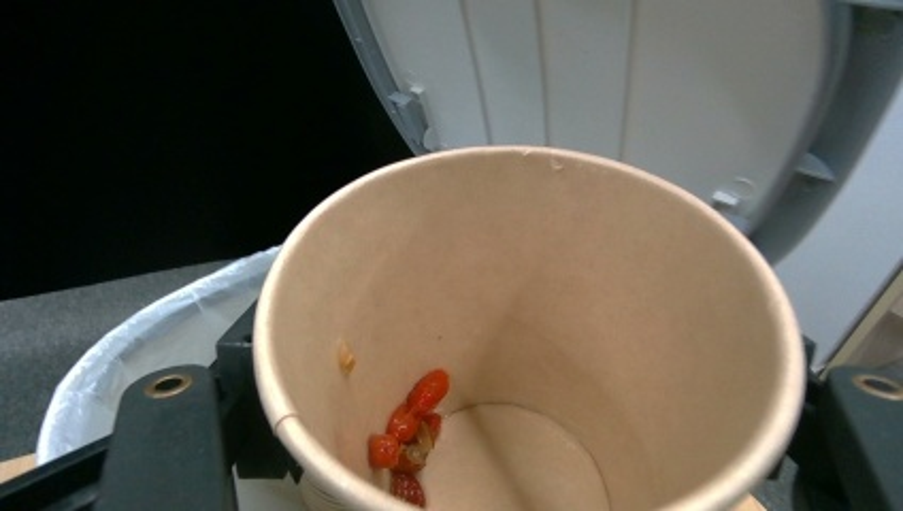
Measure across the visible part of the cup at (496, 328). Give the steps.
True size ≈ 8.0 cm
Opposite edges: (254, 328), (797, 328)
Size in the image = 797 - 254 = 543 px
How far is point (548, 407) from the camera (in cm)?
16.3
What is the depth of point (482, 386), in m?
0.166
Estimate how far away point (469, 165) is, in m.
0.109
